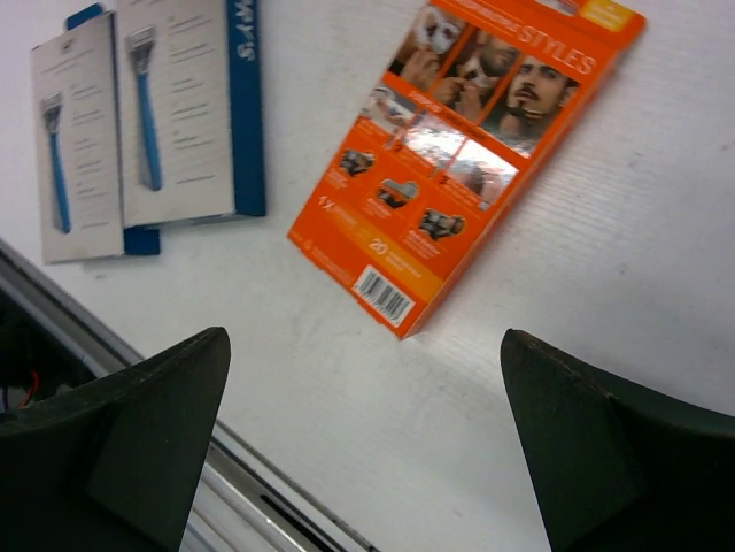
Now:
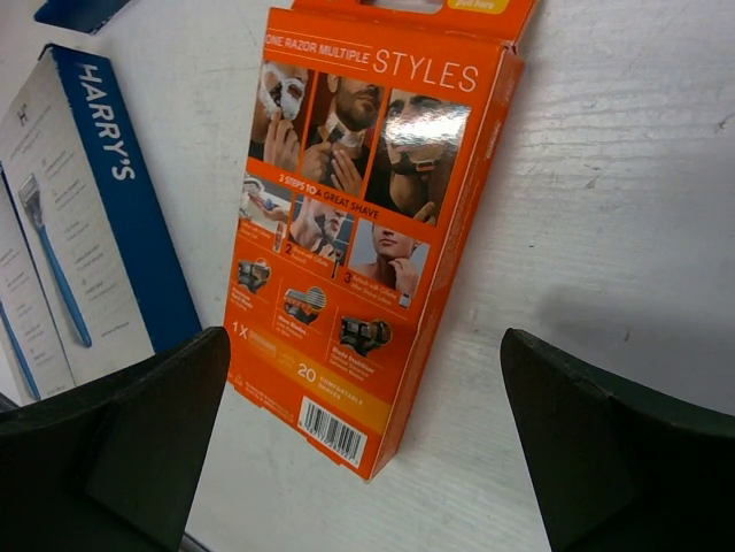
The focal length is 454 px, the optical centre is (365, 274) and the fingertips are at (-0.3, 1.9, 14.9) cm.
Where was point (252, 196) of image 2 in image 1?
[379, 100]
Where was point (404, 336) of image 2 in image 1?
[473, 231]
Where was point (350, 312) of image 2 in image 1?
[436, 205]
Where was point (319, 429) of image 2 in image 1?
[373, 293]
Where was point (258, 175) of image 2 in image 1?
[392, 86]
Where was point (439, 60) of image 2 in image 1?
[569, 46]
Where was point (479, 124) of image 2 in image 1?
[579, 99]
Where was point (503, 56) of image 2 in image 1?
[612, 59]
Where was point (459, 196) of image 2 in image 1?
[548, 143]
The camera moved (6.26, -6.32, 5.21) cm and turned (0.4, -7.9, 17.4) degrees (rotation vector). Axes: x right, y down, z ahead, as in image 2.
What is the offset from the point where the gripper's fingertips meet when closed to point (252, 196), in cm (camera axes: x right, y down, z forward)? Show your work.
Match in image 1: (379, 100)
Lens distortion: small
With the camera's turn undone = (379, 100) rotated by (-0.4, 7.9, -17.4) degrees = (388, 97)
Disparity in x = 388 - 252 = 136 px
Pixels from centre = 388 - 365 = 23 px
Depth = (focal length * move right - pixels from centre * move ahead) / disparity = (454 * 6.26 - 23 * 5.21) / 136 = (2842.04 - 119.83) / 136 = 2722.21 / 136 = 20.0 cm
Right of the camera = (x - centre x) * depth / focal length = (252 - 365) * 20.0 / 454 = -5.0 cm
Down from the camera = (y - centre y) * depth / focal length = (196 - 274) * 20.0 / 454 = -3.4 cm
Offset = (right, down, depth) - fingertips = (-5.0, -3.4, 20.0) - (-0.3, 1.9, 14.9) = (-4.7, -5.3, 5.1) cm
Between the fingers? no
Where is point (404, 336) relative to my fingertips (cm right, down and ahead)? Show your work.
Match in image 1: (473, 231)
Lens distortion: small
With the camera's turn undone = (473, 231) rotated by (-0.4, 7.9, -17.4) degrees = (522, 191)
Disparity in y = 191 - 336 = -145 px
Pixels from centre = 191 - 274 = -83 px
Depth = (focal length * move down - pixels from centre * move ahead) / disparity = (454 * (-6.32) - (-83) * 5.21) / (-145) = (-2869.28 - (-432.43)) / (-145) = -2436.85 / (-145) = 16.8 cm
Right of the camera = (x - centre x) * depth / focal length = (404 - 365) * 16.8 / 454 = 1.4 cm
Down from the camera = (y - centre y) * depth / focal length = (336 - 274) * 16.8 / 454 = 2.3 cm
Offset = (right, down, depth) - fingertips = (1.4, 2.3, 16.8) - (-0.3, 1.9, 14.9) = (1.7, 0.4, 1.9) cm
Between the fingers? maybe
